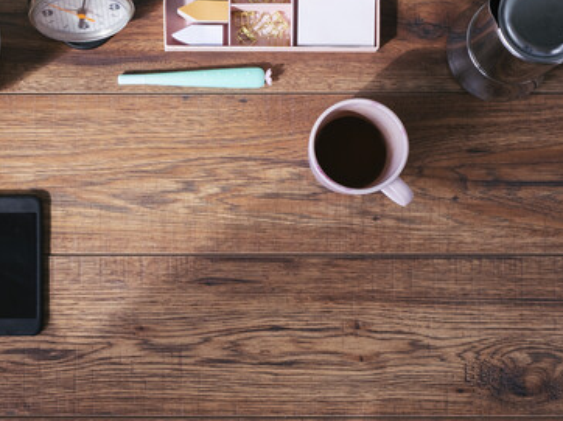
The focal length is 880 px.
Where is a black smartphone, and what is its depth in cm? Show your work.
Pixel: (8, 264)
Edges: (8, 196), (8, 334)
Size in the image = 334 − 196 = 138 px
Real size ≈ 13.8 cm
Depth = focal length × real size / size in the image = 880 × 13.8 / 138 = 88.0 cm
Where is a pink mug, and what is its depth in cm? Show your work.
Pixel: (391, 143)
Edges: (335, 104), (409, 202)
Size in the image = √((409 − 335)² + (202 − 104)²) = 123 px
Real size ≈ 11.7 cm
Depth = focal length × real size / size in the image = 880 × 11.7 / 123 = 83.7 cm
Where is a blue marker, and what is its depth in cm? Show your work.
Pixel: (204, 78)
Edges: (117, 80), (271, 78)
Size in the image = √((271 − 117)² + (80 − 78)²) = 154 px
Real size ≈ 15.3 cm
Depth = focal length × real size / size in the image = 880 × 15.3 / 154 = 87.4 cm
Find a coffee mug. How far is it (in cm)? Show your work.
Pixel: (360, 149)
Edges: (321, 115), (411, 196)
Size in the image = √((411 − 321)² + (196 − 115)²) = 121 px
Real size ≈ 11.9 cm
Depth = focal length × real size / size in the image = 880 × 11.9 / 121 = 86.5 cm
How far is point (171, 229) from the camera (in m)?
0.891
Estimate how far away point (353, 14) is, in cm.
85.9
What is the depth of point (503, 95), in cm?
88.3
